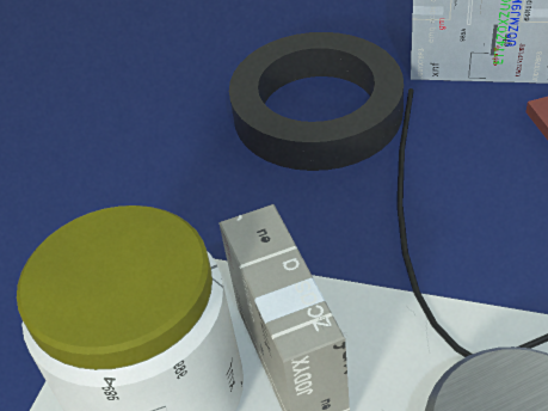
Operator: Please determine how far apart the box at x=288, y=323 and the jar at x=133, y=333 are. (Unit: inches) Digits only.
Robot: 2.6
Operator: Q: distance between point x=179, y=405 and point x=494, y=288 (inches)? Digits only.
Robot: 7.3
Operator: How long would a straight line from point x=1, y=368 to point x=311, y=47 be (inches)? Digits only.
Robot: 11.1
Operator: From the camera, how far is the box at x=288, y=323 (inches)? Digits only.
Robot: 13.7
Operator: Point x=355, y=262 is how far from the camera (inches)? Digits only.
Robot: 18.1
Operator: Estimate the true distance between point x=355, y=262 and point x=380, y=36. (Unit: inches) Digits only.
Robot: 8.5
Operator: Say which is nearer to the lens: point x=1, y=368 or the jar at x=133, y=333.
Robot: jar at x=133, y=333
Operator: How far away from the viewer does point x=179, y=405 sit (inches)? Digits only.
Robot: 13.9
